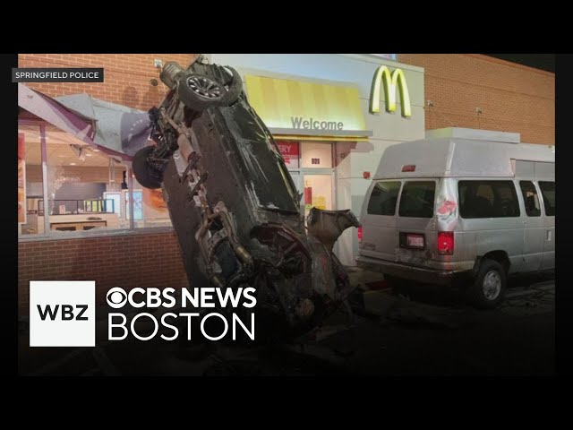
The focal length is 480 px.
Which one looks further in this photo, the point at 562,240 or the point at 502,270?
the point at 502,270

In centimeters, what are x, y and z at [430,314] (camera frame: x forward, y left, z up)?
(573, -173, -120)

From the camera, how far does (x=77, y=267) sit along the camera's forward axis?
591 cm

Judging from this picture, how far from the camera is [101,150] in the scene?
6.32m

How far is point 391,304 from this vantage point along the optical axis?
613 centimetres

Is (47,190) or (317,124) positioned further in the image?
(317,124)

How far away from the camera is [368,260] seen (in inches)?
257

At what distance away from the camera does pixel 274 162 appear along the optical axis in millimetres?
4617

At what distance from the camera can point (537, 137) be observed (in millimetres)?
6707

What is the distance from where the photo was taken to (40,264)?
5492 mm

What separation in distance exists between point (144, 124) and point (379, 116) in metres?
4.12

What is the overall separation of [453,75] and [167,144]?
4.81 meters

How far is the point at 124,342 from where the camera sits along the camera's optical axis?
440cm

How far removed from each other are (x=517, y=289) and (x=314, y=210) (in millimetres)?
3777

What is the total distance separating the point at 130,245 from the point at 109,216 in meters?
0.50

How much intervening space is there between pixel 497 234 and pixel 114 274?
4.78 meters

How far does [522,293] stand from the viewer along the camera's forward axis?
6480mm

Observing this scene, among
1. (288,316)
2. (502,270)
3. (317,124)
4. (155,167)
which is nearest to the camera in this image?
(288,316)

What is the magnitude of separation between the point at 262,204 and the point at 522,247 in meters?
3.97

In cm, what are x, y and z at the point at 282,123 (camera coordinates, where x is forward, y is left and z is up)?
(739, 6, 143)

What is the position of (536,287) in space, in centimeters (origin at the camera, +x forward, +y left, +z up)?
(672, -353, -102)

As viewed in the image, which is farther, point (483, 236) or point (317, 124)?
point (317, 124)

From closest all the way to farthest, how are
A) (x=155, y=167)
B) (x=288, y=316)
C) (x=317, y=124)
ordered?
(x=288, y=316) < (x=155, y=167) < (x=317, y=124)
